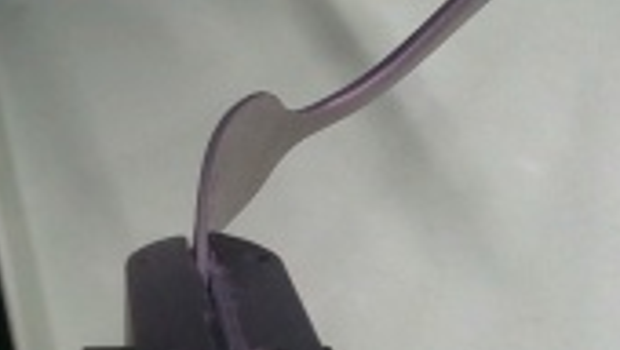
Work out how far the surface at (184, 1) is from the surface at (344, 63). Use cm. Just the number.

6.4

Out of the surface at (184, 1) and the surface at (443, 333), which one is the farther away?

surface at (184, 1)

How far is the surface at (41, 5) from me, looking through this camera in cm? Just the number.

28.8

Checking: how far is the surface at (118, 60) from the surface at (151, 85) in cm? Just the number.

1.8

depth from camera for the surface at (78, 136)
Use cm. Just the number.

25.2

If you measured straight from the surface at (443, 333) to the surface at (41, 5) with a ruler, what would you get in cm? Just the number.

18.3

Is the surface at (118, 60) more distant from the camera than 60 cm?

no

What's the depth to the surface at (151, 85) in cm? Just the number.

26.9

